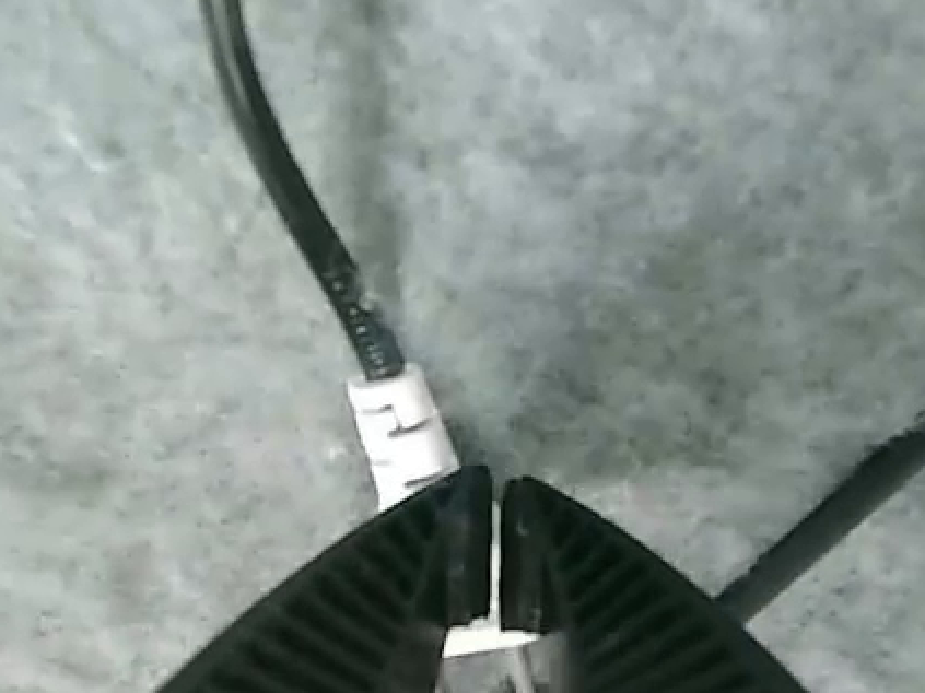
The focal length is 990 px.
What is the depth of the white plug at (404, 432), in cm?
12.7
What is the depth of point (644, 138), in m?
0.116
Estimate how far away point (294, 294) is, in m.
0.127
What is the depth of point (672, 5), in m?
0.110
